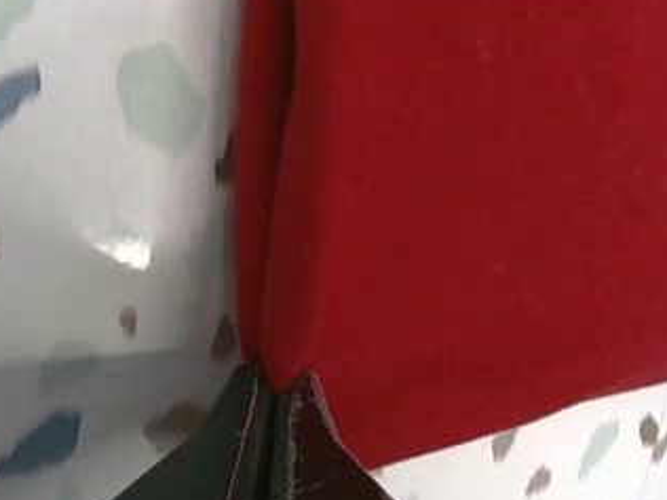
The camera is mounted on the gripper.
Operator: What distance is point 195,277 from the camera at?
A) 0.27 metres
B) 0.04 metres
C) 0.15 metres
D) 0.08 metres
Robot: C
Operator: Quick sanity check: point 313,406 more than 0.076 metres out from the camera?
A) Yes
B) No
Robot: A
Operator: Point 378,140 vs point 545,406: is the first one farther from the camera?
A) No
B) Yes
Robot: A
